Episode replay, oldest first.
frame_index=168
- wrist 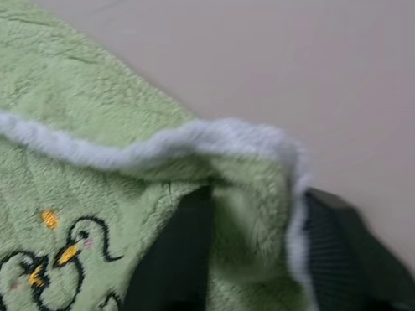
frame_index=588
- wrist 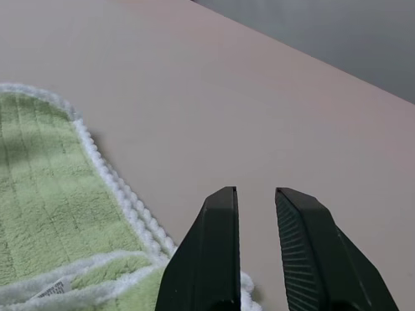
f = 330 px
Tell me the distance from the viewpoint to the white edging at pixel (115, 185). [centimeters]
21.0 cm.
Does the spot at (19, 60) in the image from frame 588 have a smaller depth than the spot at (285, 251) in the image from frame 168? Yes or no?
No.
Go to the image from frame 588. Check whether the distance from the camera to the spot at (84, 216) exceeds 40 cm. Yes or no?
No.
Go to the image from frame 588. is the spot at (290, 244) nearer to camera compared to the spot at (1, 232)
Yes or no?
Yes.
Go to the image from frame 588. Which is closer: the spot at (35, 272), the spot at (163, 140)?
The spot at (35, 272).
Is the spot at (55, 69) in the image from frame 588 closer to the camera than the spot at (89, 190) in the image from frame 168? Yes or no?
No.
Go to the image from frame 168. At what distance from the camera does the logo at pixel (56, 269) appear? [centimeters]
11.8 cm.
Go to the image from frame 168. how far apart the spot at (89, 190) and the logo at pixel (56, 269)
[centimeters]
3.0 cm.
